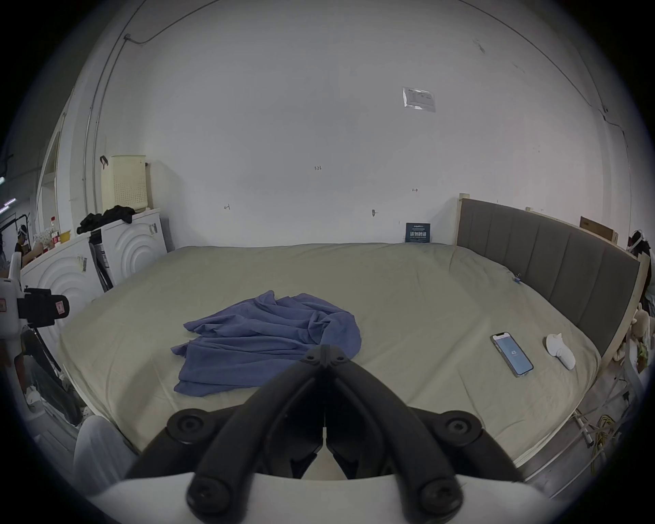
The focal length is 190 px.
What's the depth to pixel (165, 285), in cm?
Somewhere near 65.7 centimeters.
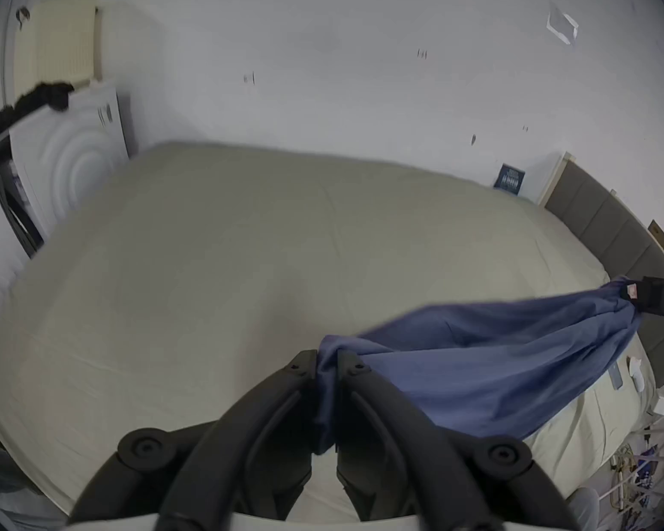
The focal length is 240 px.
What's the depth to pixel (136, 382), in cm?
Somewhere near 24.5 centimeters.
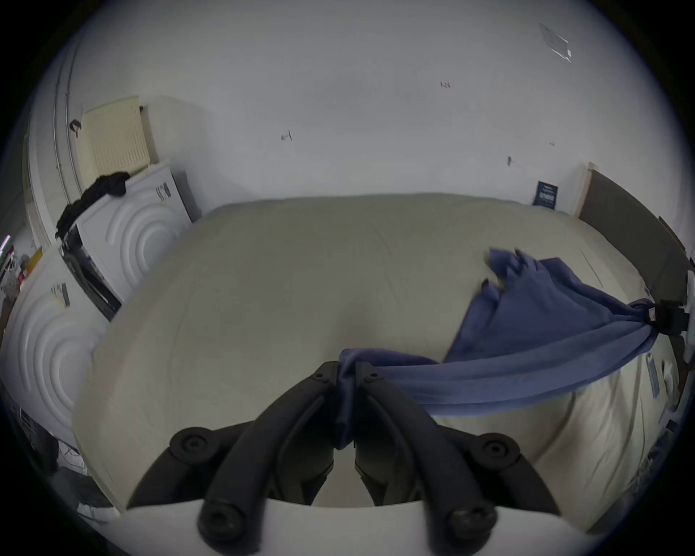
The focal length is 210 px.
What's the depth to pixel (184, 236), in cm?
Somewhere near 64.5 centimeters.
